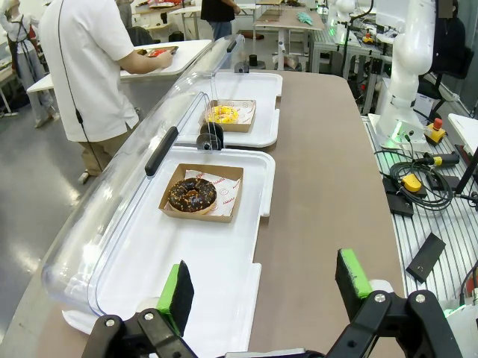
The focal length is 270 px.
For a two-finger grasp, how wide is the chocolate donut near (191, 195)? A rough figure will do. The chocolate donut near (191, 195): about 9 cm.
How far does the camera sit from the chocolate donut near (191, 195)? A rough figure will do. Estimated at 51 cm.
